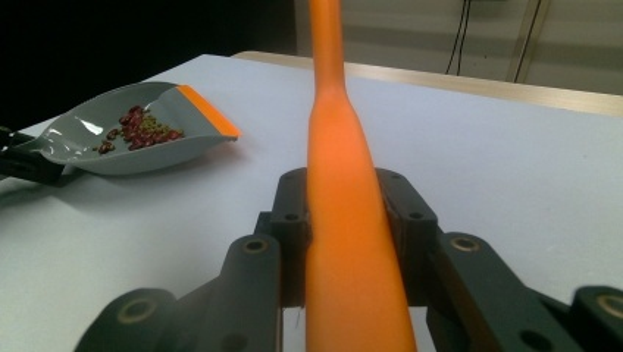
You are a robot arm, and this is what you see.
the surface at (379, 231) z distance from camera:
0.083 m
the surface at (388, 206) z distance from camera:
0.087 m
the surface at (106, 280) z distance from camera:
0.202 m
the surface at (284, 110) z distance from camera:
0.367 m
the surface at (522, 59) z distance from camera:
1.213 m
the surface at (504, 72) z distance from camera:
1.260 m
